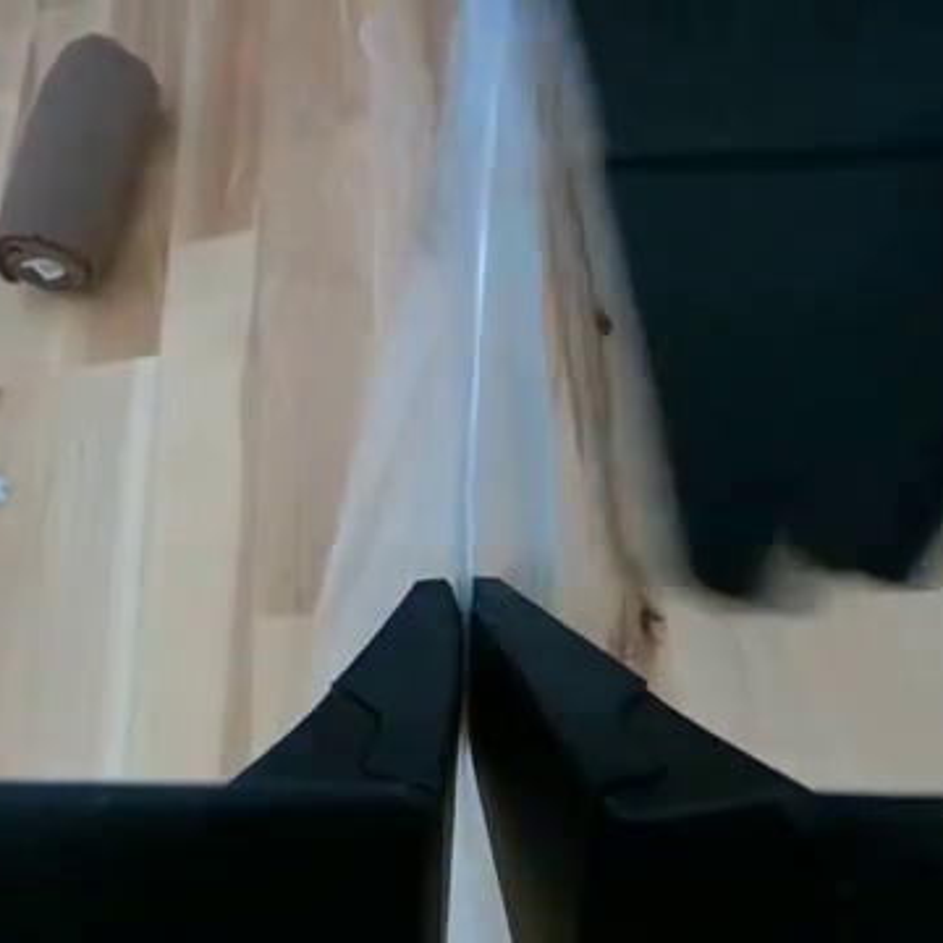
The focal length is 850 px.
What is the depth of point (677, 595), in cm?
25.8
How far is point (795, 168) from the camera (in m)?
0.065
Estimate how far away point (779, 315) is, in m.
0.068
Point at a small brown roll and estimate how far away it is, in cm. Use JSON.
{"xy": [87, 129], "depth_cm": 34.7}
